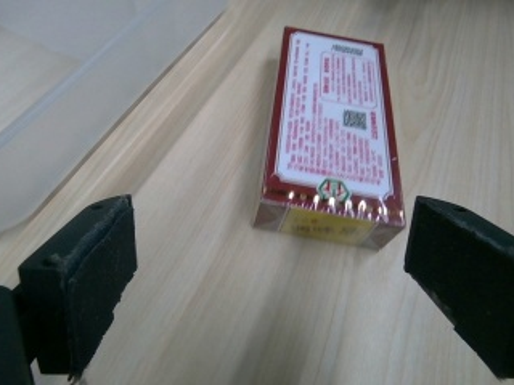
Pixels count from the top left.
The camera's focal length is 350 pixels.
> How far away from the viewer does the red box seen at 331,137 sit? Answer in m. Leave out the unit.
0.157
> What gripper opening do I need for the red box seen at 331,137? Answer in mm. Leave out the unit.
57
